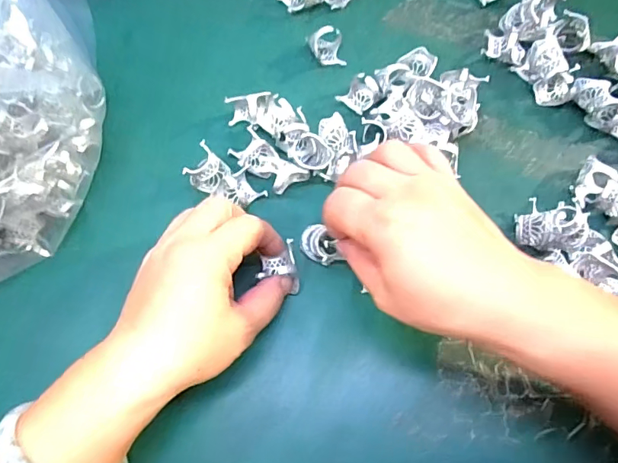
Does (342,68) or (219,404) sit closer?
(219,404)

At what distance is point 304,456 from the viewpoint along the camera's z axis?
277 millimetres

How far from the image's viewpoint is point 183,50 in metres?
0.398

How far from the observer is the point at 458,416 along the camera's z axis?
0.928 feet

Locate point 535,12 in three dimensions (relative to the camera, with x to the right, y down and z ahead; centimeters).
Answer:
(17.4, -16.8, 36.3)

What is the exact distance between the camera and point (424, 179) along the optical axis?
24.7 centimetres

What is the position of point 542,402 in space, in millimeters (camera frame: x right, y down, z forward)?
(140, 102, 284)

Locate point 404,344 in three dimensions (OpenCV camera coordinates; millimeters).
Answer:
(60, 71, 300)

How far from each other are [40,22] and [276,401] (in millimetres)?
304

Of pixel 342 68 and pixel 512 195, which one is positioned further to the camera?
pixel 342 68

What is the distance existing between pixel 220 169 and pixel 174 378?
15.3 centimetres

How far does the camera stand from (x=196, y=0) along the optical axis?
41.7cm

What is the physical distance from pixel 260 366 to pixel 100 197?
0.169 metres

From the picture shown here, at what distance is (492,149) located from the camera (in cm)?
35.0

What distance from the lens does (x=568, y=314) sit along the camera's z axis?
21.3 centimetres

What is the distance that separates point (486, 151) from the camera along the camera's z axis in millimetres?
349

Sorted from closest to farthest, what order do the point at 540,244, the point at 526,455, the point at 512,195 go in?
the point at 526,455, the point at 540,244, the point at 512,195

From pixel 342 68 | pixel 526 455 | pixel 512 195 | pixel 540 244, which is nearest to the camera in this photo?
pixel 526 455

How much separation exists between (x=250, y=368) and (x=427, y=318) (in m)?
0.119

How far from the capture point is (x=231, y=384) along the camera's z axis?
0.940 feet

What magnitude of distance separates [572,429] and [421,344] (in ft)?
0.321

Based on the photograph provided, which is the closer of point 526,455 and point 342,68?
point 526,455

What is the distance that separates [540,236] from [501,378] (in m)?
0.092
